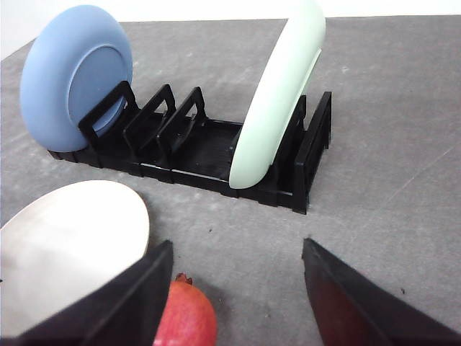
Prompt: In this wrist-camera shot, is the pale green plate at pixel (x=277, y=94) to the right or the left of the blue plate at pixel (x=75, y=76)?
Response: right

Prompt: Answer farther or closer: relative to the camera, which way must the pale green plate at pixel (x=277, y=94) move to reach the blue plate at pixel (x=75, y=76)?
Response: farther

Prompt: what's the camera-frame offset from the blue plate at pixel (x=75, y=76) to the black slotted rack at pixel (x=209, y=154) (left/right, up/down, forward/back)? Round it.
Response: right 0.15 meters / down 0.09 meters / forward 0.06 meters

